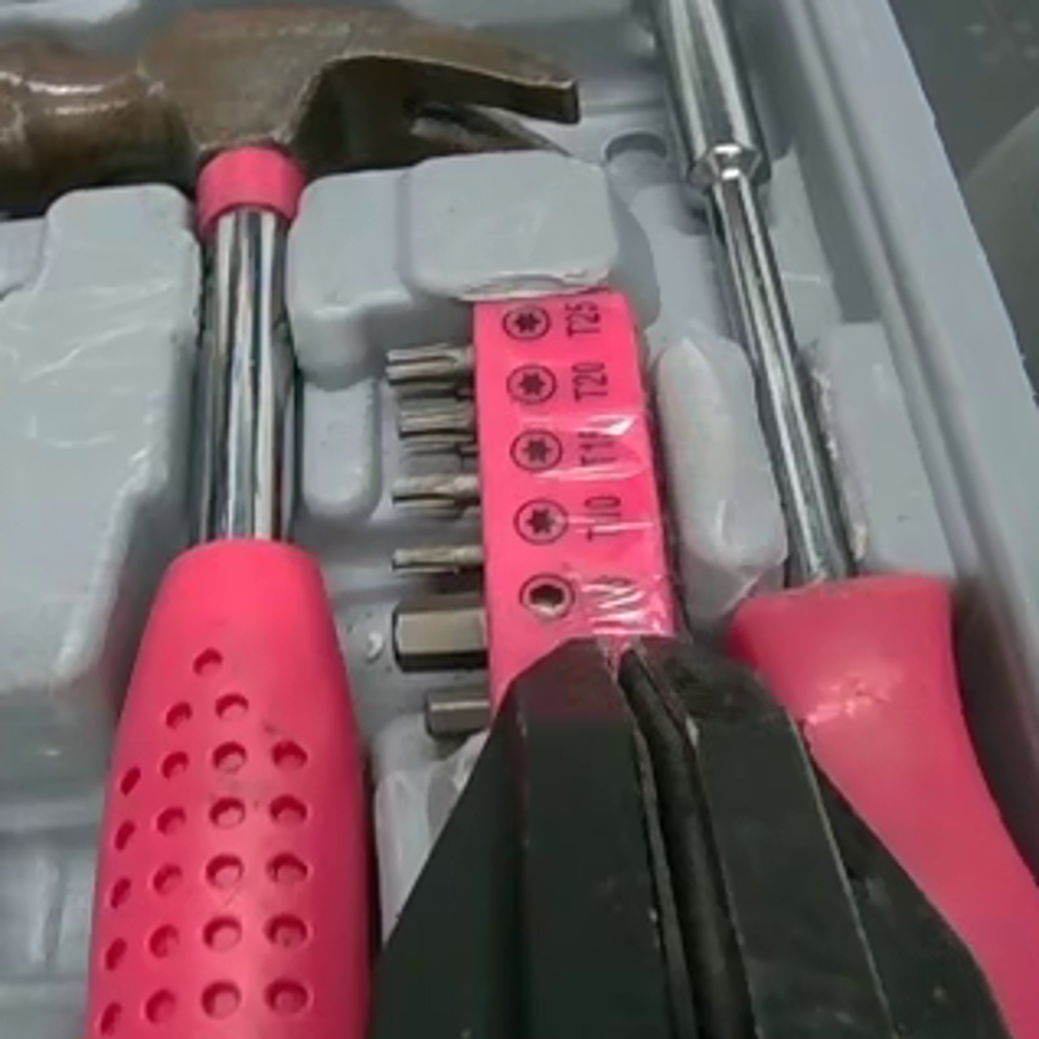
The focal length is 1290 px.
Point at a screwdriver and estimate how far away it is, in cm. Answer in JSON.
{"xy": [896, 720], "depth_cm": 9.5}
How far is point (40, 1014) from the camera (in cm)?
10.0
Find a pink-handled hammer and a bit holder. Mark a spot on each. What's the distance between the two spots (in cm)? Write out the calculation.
Pink-handled hammer: at (217, 753), depth ≈ 10.2 cm
Bit holder: at (557, 472), depth ≈ 11.5 cm
Gap across the image ≈ 3.6 cm
Depth gap = 11.5 − 10.2 = 1.3 cm
Total distance = √(gap across the image² + depth gap²) = √(3.6² + 1.3²) = 3.8 cm
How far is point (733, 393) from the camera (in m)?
0.126
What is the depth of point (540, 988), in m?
0.060
